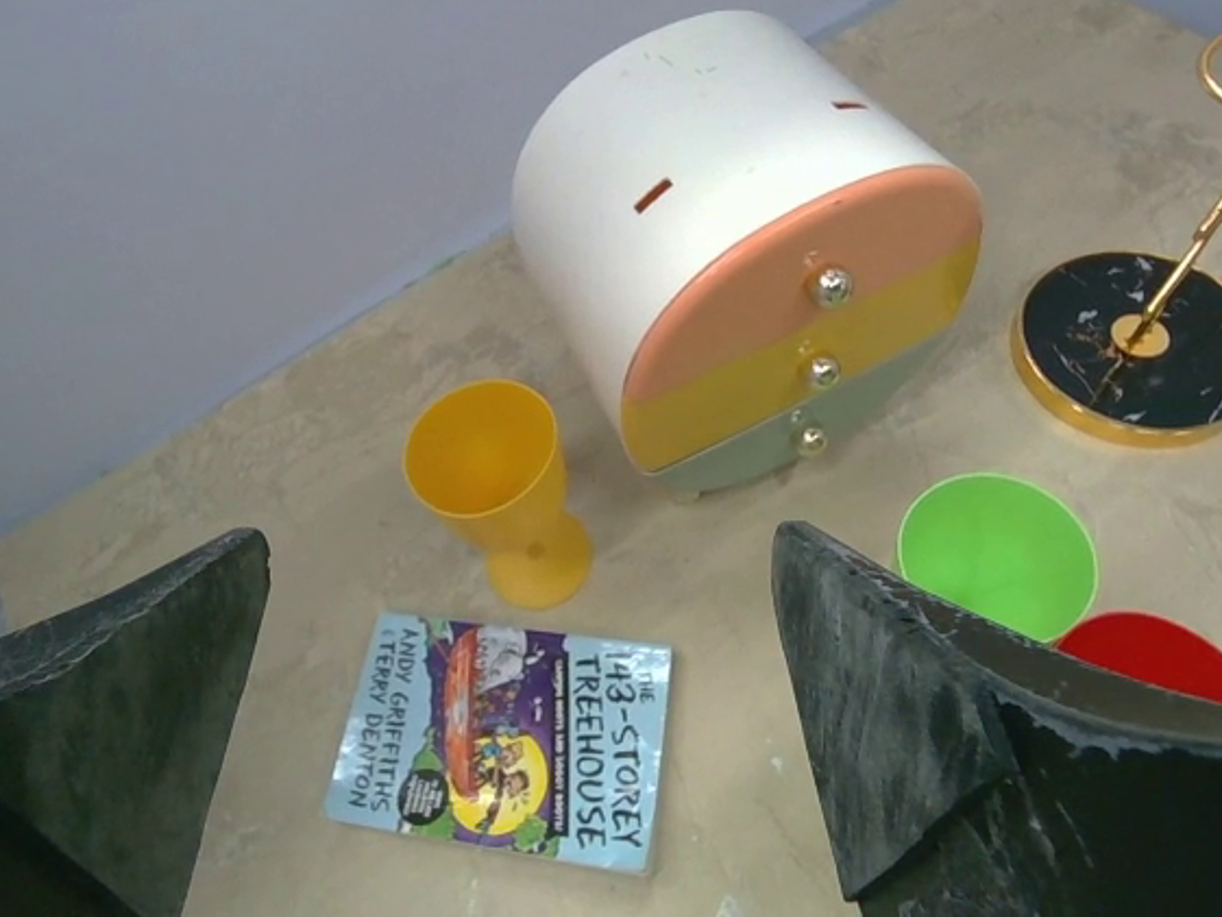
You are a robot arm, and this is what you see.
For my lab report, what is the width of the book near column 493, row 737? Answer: 128 millimetres
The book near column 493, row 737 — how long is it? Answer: 197 millimetres
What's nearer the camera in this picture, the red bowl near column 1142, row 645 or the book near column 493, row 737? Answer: The red bowl
